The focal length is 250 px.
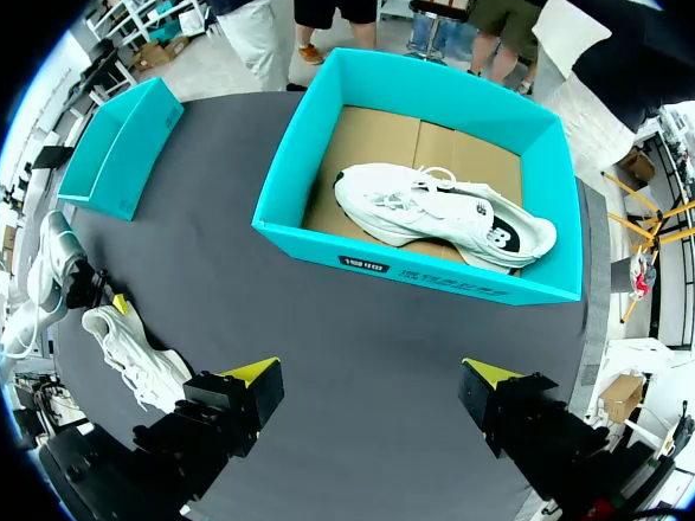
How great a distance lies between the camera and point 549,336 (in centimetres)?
31.2

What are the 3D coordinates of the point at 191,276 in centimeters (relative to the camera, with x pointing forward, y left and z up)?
(36.0, 26.5, -2.3)

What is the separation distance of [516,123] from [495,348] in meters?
0.376

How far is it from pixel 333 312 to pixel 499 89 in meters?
0.415

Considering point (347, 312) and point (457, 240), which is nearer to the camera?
point (457, 240)

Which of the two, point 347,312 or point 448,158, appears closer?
point 347,312

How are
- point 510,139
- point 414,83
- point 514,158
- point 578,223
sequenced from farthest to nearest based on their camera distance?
point 514,158 > point 510,139 > point 414,83 > point 578,223

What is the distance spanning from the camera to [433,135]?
0.380m

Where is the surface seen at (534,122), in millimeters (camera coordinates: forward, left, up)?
(275, -297, 235)

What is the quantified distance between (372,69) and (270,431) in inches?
22.88

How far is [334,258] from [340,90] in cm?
29.3

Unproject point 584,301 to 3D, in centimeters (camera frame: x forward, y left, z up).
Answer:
(31.7, -46.1, -7.5)

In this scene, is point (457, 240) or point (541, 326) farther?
point (541, 326)

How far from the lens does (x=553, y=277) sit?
0.819 feet

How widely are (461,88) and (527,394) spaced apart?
39.7 cm

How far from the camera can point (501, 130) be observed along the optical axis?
331 mm

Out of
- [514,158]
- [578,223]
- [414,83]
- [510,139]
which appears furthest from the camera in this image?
[514,158]

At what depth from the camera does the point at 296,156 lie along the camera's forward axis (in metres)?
0.273

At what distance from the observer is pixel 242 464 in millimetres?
298

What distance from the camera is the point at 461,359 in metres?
0.318

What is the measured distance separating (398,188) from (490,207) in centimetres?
11.2

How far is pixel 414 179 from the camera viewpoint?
10.79 inches

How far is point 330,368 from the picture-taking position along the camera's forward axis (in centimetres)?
32.6
